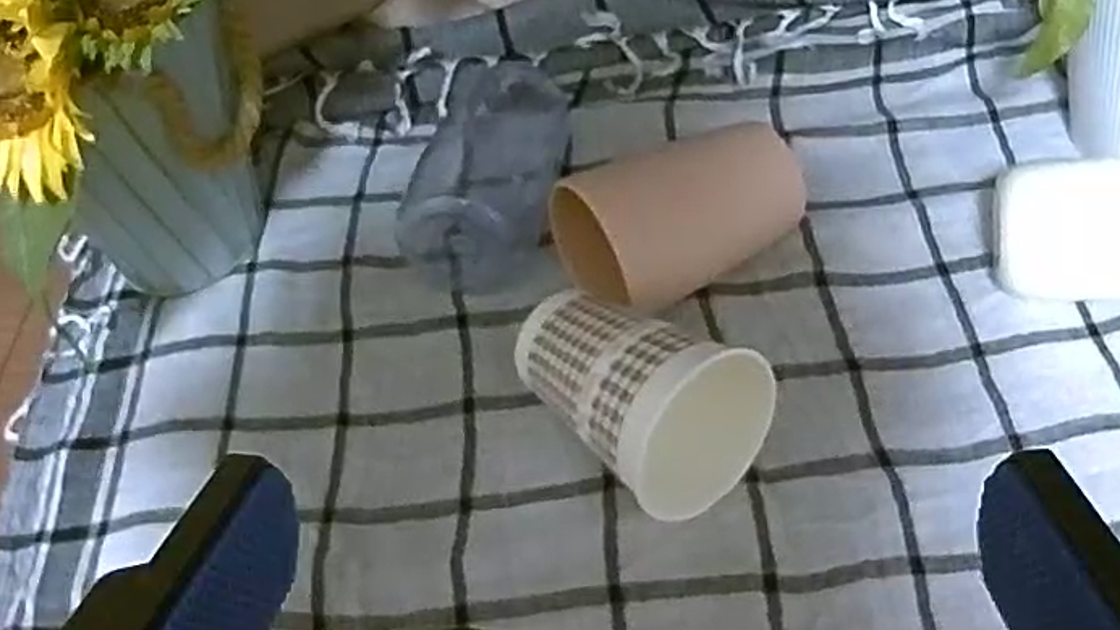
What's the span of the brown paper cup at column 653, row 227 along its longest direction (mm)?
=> 123 mm
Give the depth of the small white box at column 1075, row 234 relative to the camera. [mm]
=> 416 mm
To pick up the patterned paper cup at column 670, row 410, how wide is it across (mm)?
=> 59 mm
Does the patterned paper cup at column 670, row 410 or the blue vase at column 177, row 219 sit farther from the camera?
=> The blue vase
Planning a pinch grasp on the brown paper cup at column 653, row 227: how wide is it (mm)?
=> 67 mm
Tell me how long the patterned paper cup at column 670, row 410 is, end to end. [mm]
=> 105 mm
